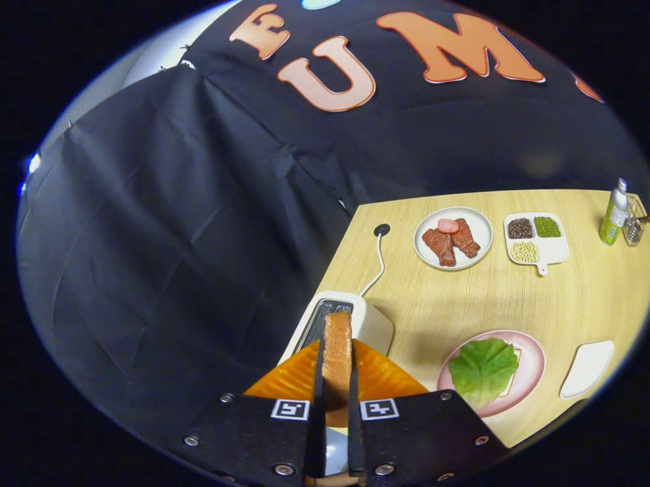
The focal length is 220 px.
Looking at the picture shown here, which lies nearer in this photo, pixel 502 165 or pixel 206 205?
pixel 502 165

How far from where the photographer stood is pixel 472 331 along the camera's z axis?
1.049 ft

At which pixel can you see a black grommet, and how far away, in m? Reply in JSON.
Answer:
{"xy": [382, 230], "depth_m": 0.686}

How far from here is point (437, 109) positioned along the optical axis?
465 millimetres

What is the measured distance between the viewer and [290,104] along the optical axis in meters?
0.722

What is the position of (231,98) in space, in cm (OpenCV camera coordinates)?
(-46.3, -80.1, 76.7)

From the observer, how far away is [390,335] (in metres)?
0.393

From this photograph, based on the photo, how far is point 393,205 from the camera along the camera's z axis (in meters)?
0.755

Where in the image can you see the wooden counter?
[575,304]

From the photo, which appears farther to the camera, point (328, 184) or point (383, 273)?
point (328, 184)

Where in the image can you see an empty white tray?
(587, 368)

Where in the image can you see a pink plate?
(529, 368)

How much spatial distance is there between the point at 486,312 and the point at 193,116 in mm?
1294

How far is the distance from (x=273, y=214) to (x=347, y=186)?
0.379 metres

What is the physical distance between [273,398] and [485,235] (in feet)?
1.838

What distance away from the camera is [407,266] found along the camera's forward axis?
20.90 inches

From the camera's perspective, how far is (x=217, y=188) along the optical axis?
0.810 meters

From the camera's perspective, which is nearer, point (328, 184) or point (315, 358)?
point (315, 358)

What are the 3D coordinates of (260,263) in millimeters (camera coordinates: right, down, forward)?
(-276, 96, 915)

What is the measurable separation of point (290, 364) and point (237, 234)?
2.769ft

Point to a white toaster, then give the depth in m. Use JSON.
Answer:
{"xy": [358, 321], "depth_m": 0.318}

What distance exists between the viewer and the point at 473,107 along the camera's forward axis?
0.387m

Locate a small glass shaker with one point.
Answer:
[633,226]
